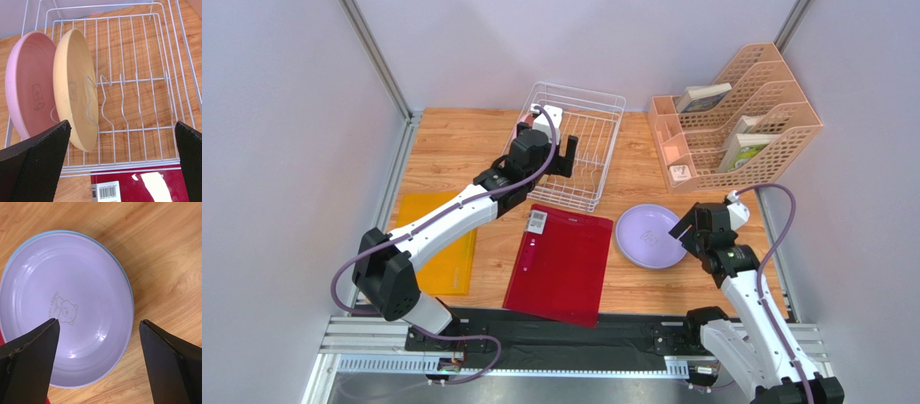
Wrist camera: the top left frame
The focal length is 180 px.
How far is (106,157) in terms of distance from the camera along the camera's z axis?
371 mm

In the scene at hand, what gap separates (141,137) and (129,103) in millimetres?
80

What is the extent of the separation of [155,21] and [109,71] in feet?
0.630

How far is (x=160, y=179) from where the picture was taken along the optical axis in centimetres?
34.1

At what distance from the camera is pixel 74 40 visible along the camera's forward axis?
291mm

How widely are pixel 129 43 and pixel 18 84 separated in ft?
1.036

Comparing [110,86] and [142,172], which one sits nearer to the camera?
[142,172]

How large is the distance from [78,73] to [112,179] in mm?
210

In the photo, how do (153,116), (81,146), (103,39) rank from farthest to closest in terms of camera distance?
(103,39)
(153,116)
(81,146)

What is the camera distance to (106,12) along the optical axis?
0.512 meters

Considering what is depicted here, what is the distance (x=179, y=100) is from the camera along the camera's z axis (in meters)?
0.391

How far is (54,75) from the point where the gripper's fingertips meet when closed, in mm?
117

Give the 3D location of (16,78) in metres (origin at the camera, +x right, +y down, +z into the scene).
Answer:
(-0.098, -0.027, 0.227)

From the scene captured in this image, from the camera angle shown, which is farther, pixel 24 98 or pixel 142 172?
pixel 142 172

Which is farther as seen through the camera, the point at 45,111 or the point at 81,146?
the point at 45,111

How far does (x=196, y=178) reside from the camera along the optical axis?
97 mm

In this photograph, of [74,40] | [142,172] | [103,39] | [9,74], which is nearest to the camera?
[9,74]

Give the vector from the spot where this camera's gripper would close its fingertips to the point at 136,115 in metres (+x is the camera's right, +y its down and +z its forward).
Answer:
(0.061, 0.013, 0.247)

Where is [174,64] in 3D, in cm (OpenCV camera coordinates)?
(17.5, -8.8, 41.9)

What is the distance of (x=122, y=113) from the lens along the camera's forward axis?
1.311ft

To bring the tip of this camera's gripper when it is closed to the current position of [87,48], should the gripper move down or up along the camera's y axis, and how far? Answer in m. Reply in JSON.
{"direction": "up", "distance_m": 0.120}

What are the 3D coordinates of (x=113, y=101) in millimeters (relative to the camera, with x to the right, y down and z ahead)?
(29, 0, 414)

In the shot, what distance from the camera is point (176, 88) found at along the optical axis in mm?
395

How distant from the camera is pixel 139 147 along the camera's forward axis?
1.214ft

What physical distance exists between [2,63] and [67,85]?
1.141ft

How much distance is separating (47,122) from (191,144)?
0.852ft

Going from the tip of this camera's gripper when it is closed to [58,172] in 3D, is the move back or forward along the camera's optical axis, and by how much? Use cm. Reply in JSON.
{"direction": "back", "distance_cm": 2.2}
